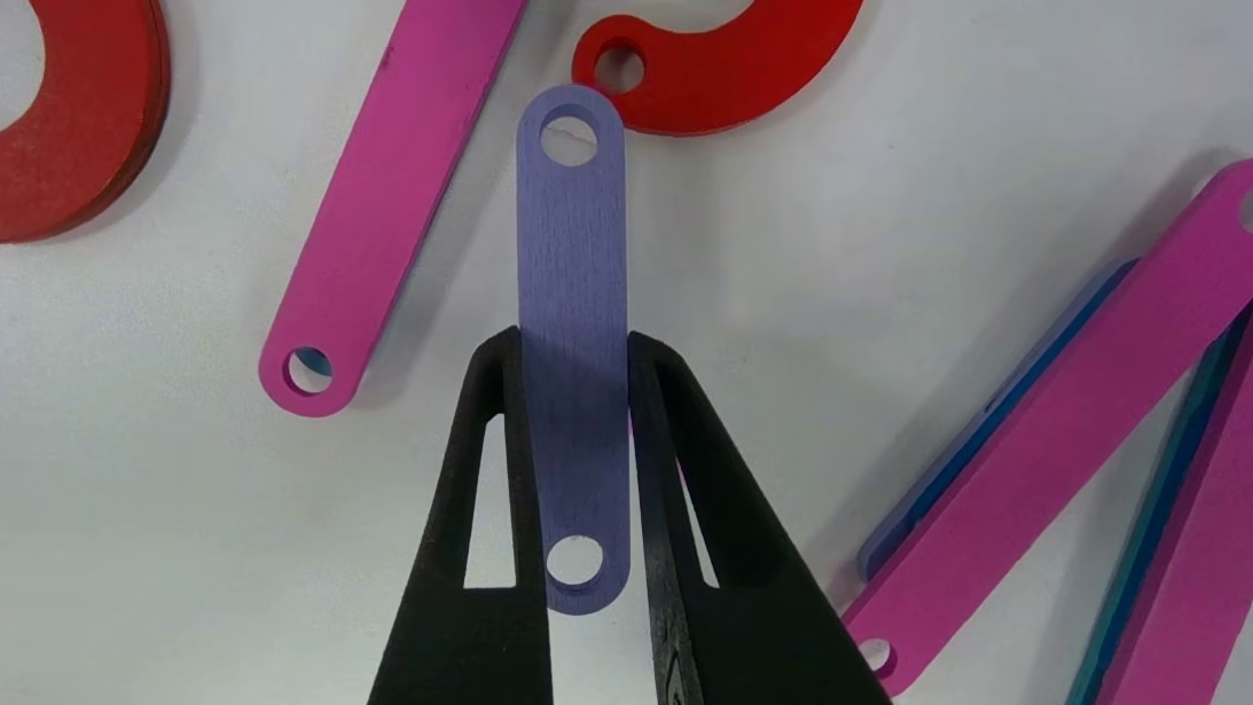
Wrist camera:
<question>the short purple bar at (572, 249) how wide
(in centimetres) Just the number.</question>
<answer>1.8</answer>
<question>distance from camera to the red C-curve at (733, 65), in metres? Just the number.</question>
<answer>0.138</answer>
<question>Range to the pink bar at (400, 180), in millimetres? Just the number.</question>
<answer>137</answer>
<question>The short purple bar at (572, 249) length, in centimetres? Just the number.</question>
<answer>9.1</answer>
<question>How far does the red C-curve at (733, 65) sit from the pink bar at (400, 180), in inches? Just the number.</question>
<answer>2.6</answer>
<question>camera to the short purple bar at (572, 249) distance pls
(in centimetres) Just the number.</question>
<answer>12.3</answer>
